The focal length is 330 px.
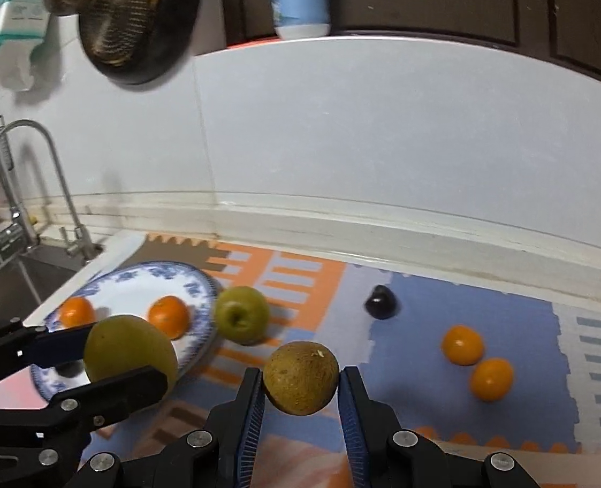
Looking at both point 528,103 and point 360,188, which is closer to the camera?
point 528,103

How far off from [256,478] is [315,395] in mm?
119

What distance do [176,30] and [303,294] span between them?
1.105 feet

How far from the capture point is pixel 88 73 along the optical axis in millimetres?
396

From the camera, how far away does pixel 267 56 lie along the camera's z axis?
316 millimetres

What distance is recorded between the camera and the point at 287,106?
0.340 meters

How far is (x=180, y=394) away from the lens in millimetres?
227

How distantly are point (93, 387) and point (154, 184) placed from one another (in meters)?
0.415

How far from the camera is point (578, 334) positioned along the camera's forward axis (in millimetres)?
237

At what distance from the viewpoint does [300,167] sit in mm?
373

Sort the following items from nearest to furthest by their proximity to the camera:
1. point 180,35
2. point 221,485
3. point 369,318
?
point 221,485 < point 369,318 < point 180,35

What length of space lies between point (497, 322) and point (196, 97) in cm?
41.8

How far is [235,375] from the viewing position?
9.58 inches

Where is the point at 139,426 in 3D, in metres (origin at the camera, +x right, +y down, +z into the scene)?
(-0.123, 0.133, 0.199)

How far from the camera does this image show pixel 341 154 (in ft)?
1.140

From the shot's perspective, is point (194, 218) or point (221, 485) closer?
point (221, 485)

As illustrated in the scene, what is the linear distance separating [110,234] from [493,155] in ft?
1.868

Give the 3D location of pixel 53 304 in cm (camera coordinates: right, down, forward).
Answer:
(-33.2, 6.8, 34.6)

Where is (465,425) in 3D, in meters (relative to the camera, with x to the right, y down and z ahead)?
(0.118, 0.124, 0.185)

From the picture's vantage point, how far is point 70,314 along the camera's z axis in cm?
27.3

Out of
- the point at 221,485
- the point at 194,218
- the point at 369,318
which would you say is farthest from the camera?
the point at 194,218

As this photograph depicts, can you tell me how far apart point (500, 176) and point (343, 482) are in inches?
12.24

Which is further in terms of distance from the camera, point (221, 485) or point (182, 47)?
point (182, 47)
